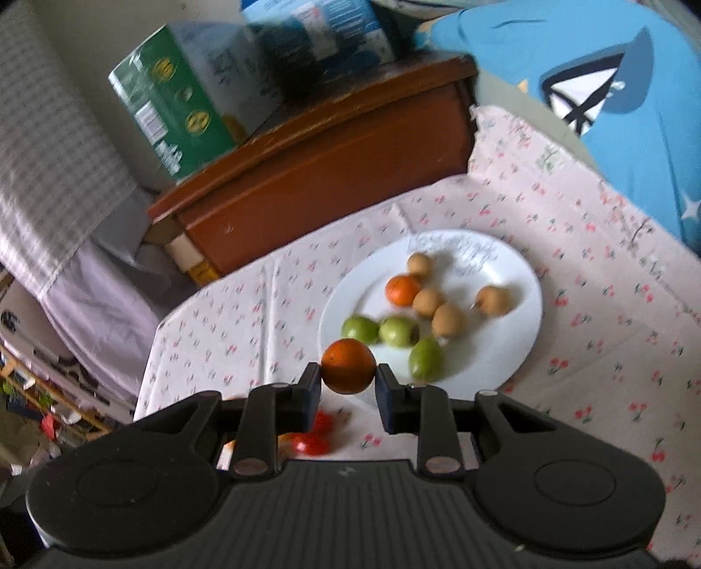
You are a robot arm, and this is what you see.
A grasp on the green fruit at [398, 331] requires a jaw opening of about 33 millimeters.
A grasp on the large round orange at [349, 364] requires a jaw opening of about 23 millimeters.
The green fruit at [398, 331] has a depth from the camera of 257 millimeters.
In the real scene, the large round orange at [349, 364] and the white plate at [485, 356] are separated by 139 millimeters, point to point.
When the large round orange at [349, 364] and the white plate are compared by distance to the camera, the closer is the large round orange.
